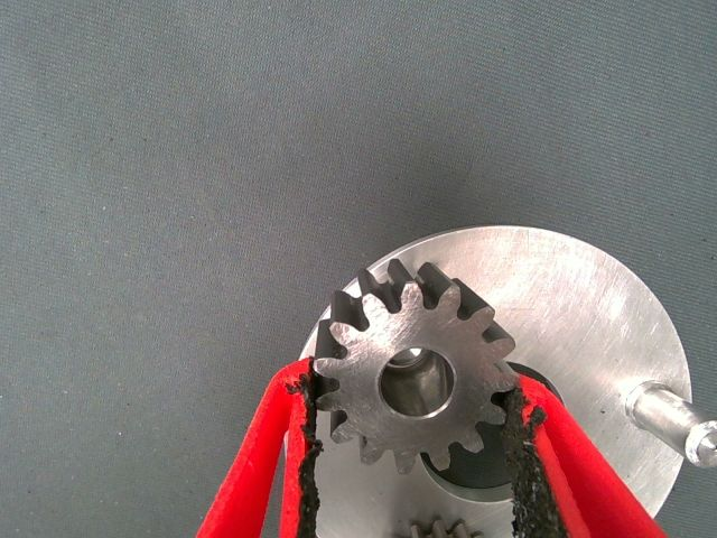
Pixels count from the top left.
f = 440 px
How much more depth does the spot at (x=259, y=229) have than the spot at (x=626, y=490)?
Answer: Roughly 69 mm.
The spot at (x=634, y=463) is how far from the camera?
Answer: Roughly 145 mm.
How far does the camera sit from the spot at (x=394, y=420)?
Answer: Roughly 87 mm.
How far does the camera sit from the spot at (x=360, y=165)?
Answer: Roughly 132 mm.
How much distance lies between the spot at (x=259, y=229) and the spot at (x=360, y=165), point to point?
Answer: Roughly 36 mm.
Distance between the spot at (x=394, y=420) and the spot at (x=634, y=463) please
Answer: Roughly 108 mm.
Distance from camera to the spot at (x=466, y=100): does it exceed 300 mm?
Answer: Nope.
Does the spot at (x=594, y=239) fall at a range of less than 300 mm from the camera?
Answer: Yep.
